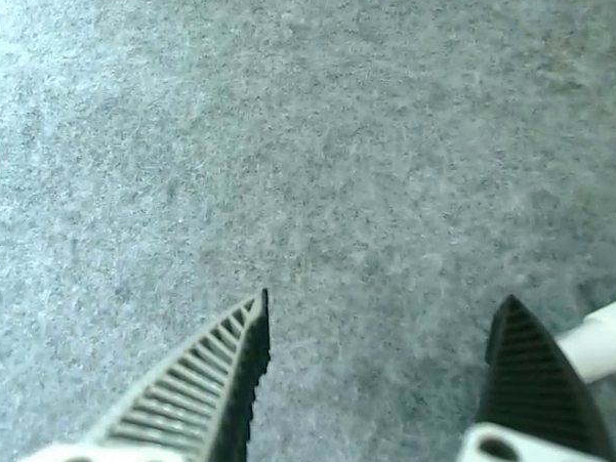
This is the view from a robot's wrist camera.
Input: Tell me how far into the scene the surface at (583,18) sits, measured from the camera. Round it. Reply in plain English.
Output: Around 21 centimeters.
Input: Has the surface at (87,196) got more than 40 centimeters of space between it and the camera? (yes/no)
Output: No.
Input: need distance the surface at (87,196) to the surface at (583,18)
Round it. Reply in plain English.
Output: About 24 centimeters, straight-line.
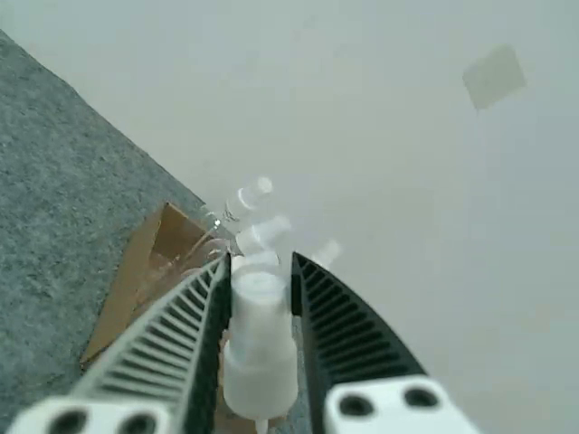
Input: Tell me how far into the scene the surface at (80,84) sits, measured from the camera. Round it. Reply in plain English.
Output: Around 47 centimeters.
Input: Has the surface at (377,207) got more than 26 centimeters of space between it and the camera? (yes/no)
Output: Yes.
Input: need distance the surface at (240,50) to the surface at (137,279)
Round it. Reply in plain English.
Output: About 27 centimeters, straight-line.
